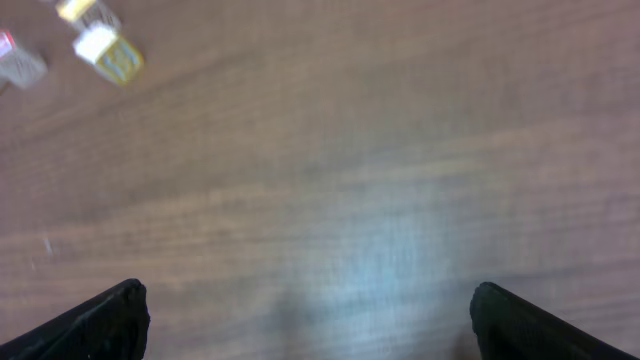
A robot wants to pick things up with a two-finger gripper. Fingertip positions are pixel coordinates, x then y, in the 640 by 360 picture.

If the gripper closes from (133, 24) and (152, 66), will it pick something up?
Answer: No

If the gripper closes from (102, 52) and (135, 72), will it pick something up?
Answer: Yes

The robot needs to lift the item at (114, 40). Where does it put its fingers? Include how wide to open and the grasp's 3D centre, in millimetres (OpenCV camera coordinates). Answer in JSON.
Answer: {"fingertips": [[92, 84], [143, 38]], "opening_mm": 58, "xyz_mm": [-169, -100, 274]}

